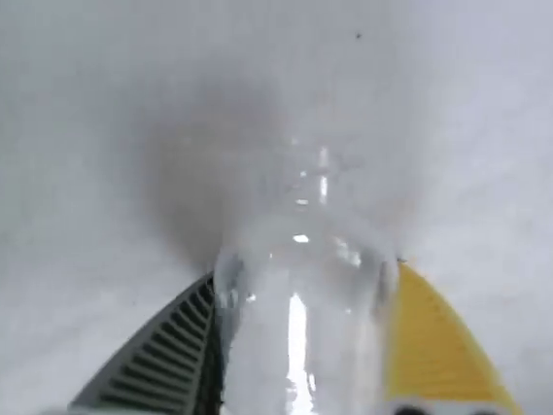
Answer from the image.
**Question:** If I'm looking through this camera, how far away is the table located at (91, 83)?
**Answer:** Around 110mm.

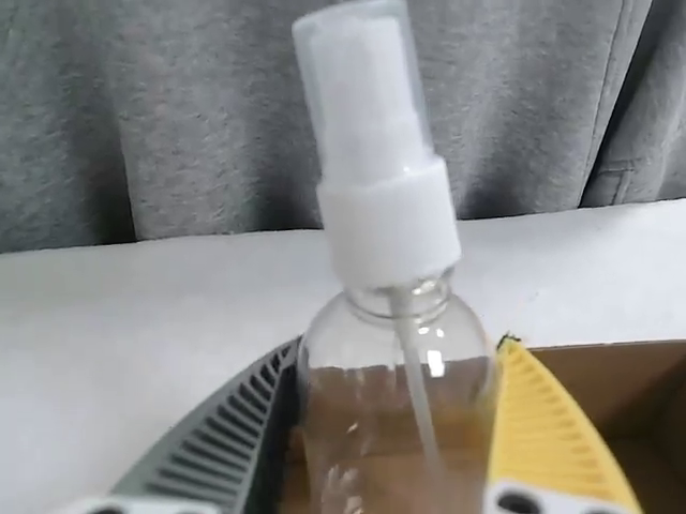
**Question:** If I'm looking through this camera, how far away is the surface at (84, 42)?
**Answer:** Around 219mm.

